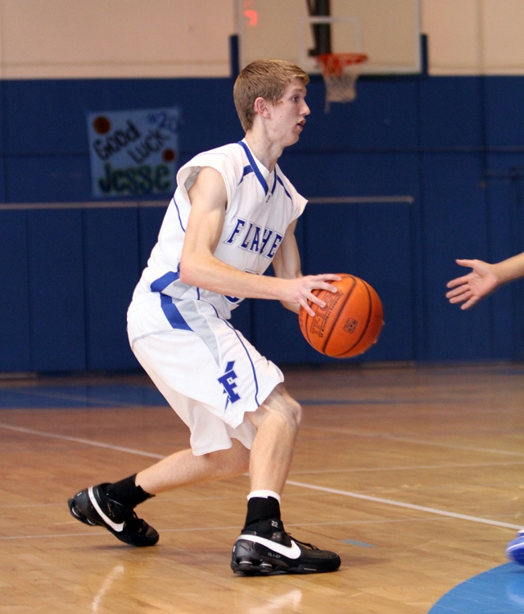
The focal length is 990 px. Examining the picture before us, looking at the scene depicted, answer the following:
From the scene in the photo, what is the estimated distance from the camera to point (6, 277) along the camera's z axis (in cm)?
1388

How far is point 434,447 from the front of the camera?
6586 millimetres

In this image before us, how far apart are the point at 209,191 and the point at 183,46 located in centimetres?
1130

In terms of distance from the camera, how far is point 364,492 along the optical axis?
5031 millimetres

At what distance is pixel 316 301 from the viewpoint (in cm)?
329

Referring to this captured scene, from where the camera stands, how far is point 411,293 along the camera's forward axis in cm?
1475

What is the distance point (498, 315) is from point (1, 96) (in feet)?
26.0

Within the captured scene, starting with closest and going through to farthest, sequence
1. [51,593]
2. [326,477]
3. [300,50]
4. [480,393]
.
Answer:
[51,593] → [326,477] → [480,393] → [300,50]

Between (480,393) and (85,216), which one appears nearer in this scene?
(480,393)

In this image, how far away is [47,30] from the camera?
1391 centimetres

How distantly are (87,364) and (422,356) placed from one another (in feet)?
16.3

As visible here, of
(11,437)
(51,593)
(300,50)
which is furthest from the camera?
(300,50)

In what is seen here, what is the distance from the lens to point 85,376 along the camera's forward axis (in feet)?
47.0

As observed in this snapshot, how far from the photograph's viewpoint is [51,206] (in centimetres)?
1396

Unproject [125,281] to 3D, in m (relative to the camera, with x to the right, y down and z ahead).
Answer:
(-1.94, -0.36, 14.08)

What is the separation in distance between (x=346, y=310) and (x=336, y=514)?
140cm

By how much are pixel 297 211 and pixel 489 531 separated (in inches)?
60.2

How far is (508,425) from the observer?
303 inches

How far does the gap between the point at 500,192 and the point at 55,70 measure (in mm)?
6799

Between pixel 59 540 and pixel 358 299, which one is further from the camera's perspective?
pixel 59 540

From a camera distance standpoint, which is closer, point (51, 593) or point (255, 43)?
point (51, 593)

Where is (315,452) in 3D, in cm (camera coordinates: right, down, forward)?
(35, 96, 651)

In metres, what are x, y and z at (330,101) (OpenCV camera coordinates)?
(0.98, -2.94, 14.15)
